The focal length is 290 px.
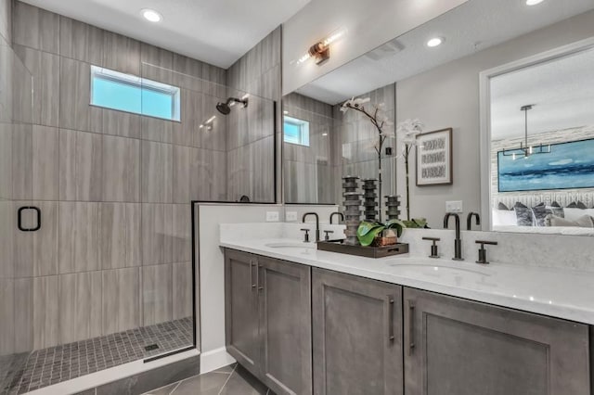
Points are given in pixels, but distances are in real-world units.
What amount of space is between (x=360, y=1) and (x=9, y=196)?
2.72m

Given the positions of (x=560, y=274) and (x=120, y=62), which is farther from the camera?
(x=120, y=62)

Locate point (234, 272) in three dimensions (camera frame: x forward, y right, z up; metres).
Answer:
(2.03, -0.44, -0.52)

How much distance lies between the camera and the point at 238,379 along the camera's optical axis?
6.48ft

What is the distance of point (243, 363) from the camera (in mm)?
1901

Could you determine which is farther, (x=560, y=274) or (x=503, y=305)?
(x=560, y=274)

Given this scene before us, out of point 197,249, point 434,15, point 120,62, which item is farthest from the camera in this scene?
point 120,62

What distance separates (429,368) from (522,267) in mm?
608

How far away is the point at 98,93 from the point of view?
8.33 ft

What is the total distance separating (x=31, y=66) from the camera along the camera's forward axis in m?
2.26

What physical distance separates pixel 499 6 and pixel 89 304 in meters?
3.40

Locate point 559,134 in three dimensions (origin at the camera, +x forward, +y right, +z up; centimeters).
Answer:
(117, 106, 25)

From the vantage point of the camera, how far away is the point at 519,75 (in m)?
1.28

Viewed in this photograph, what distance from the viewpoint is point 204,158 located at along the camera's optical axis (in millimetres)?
2467

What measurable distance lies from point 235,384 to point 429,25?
97.2 inches

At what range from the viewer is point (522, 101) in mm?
1279

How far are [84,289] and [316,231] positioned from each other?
202cm

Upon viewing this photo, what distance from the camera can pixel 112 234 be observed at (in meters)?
2.58

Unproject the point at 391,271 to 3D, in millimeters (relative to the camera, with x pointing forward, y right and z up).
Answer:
(1112, 362, -283)

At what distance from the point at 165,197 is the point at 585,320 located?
241 cm

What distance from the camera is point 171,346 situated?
211cm

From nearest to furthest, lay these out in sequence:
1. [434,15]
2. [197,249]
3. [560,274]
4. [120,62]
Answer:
[560,274]
[434,15]
[197,249]
[120,62]

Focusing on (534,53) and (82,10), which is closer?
(534,53)
